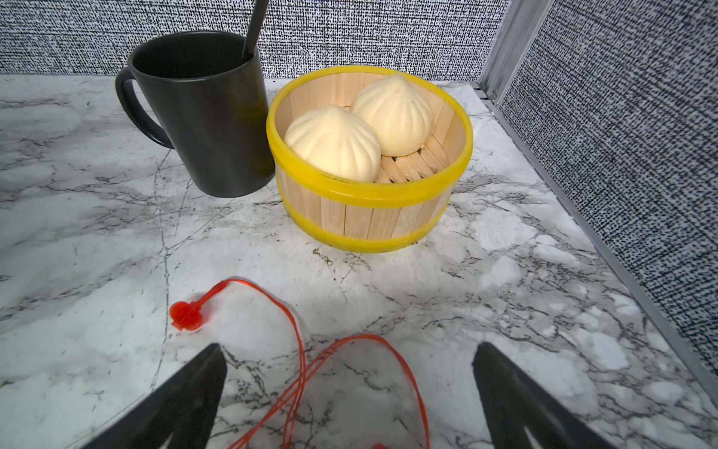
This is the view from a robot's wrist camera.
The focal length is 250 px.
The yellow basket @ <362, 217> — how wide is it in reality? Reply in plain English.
The true width of the yellow basket @ <362, 217> is 136mm.
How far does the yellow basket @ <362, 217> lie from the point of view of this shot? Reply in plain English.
Looking through the camera, the yellow basket @ <362, 217> is about 168mm away.
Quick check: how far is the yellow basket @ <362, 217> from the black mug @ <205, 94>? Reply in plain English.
Straight-line distance, the yellow basket @ <362, 217> to the black mug @ <205, 94>: 124mm.
